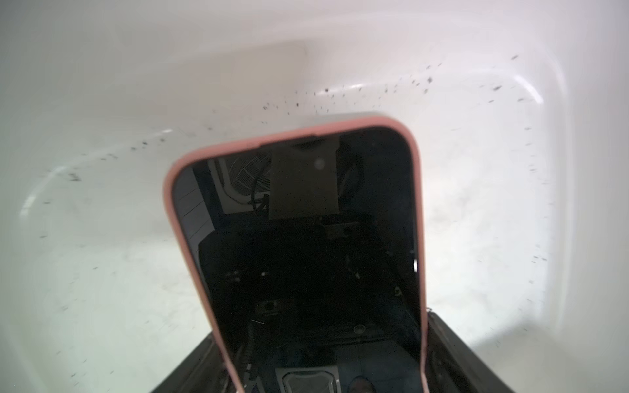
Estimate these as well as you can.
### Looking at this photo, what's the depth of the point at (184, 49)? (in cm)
10.0 cm

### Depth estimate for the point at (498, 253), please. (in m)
0.162 m

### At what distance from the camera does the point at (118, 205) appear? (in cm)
11.0 cm

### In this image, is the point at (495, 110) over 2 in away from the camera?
yes

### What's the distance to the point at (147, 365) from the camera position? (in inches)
5.1 in

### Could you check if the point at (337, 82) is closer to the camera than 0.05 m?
no

